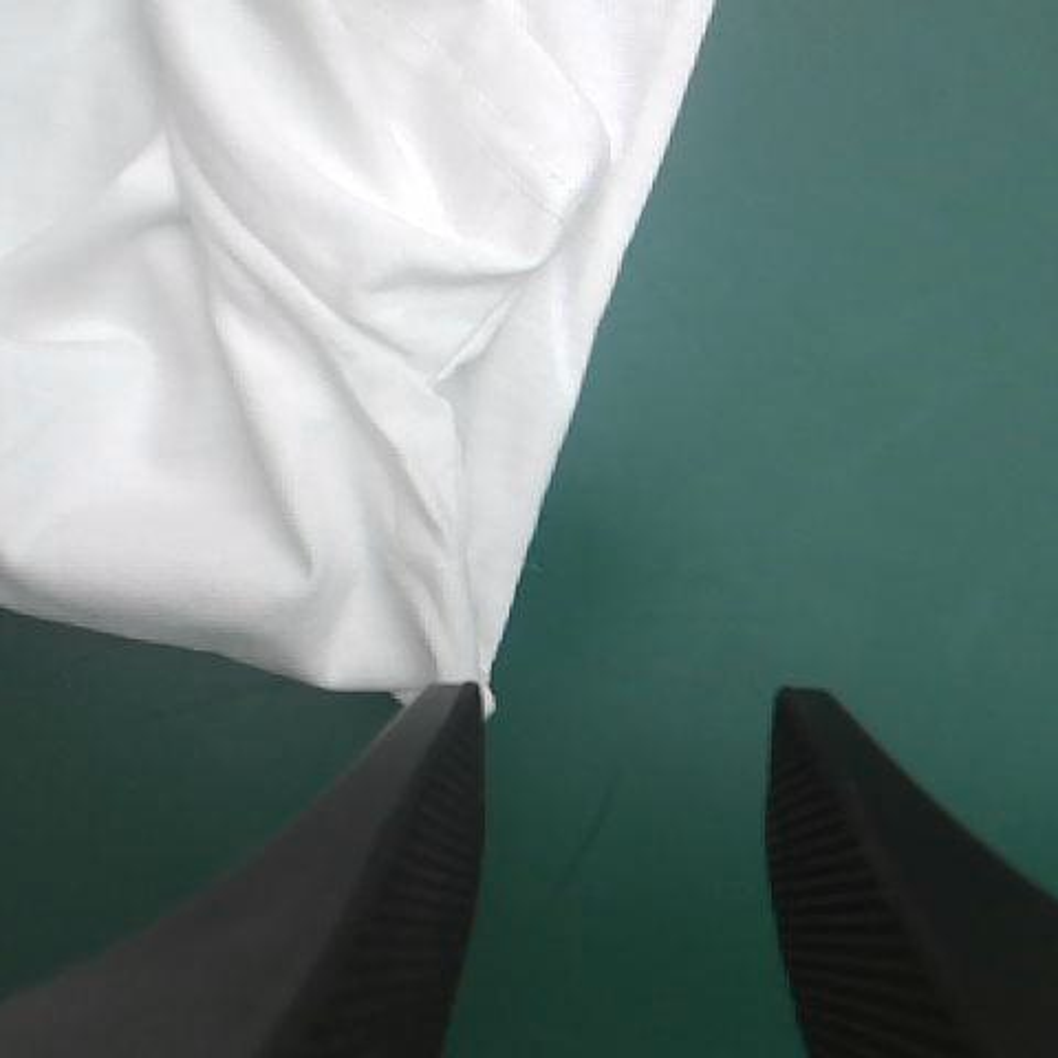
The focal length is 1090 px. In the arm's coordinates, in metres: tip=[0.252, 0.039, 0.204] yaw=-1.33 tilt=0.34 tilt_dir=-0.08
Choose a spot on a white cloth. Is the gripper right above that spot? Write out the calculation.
White cloth: pixel (267, 263)
Spot straight below the gripper: (556, 596)
Error right in the picture ≈ -0.061 m
Error up in the picture ≈ 0.070 m
Picture right, in the arm's axes = (cos(yaw), sin(yaw)) = (cos(-1.33), sin(-1.33)) = (0.238, -0.971)
Picture up, in the arm's axes = (-sin(yaw), cos(yaw)) = (0.971, 0.238)
Move = error right · picture right + error up · picture up = -0.061 · (0.238, -0.971) + 0.070 · (0.971, 0.238) = (0.053, 0.076) m
Goal = tip + move = (0.252, 0.039) + (0.053, 0.076) = (0.305, 0.115) m
Distance to move = √(0.053² + 0.076²) = 0.093 m
Lined up (within 0.02 m)? 0.093 ≥ 0.02, so no
